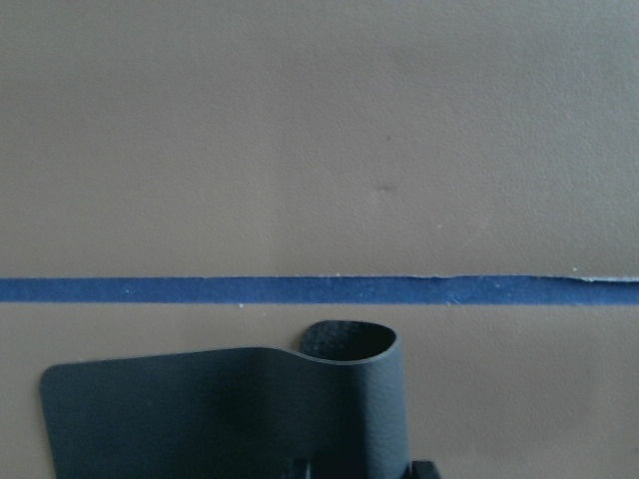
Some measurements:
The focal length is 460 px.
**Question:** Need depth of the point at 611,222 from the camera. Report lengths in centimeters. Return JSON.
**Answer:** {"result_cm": 14.6}

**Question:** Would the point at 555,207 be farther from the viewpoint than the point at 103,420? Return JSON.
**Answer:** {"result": false}

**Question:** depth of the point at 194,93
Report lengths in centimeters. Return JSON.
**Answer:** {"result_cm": 16.5}

